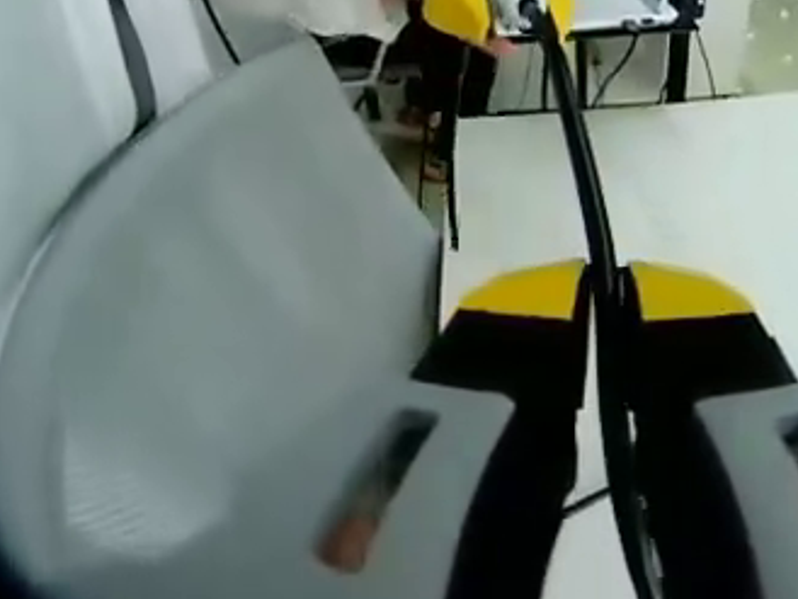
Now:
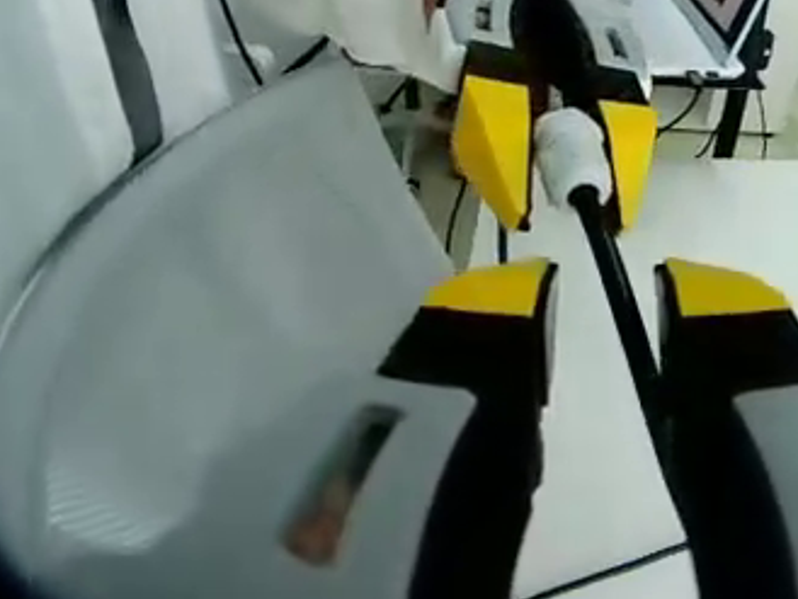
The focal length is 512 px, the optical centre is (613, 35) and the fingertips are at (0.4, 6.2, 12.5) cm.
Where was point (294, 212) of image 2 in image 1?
[278, 176]
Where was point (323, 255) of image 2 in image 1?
[309, 217]
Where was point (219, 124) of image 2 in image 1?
[203, 99]
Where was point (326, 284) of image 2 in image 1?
[315, 246]
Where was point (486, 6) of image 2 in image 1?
out of view
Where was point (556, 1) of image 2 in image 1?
out of view
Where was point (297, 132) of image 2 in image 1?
[273, 102]
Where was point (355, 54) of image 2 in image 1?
[317, 29]
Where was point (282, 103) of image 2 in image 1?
[258, 77]
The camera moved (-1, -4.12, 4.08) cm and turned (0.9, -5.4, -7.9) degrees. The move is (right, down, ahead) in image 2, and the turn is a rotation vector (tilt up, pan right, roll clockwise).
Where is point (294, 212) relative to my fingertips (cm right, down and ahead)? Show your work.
In image 1: (278, 176)
Lens distortion: too large to triangulate
Estimated depth ≈ 26.2 cm
Right of the camera ≈ -20.0 cm
Down from the camera ≈ 11.1 cm
From the fingertips = (right, down, depth) − fingertips = (-20.0, 11.1, 26.2) − (0.4, 6.2, 12.5) = (-20.4, 4.9, 13.7) cm
Is that point where the fingertips would close? no
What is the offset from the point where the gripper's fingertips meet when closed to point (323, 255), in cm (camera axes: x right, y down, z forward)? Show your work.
In image 1: (309, 217)
Lens distortion: too large to triangulate
Estimated depth ≈ 27.4 cm
Right of the camera ≈ -19.0 cm
Down from the camera ≈ 14.5 cm
From the fingertips = (right, down, depth) − fingertips = (-19.0, 14.5, 27.4) − (0.4, 6.2, 12.5) = (-19.4, 8.3, 14.9) cm
Is that point where the fingertips would close? no
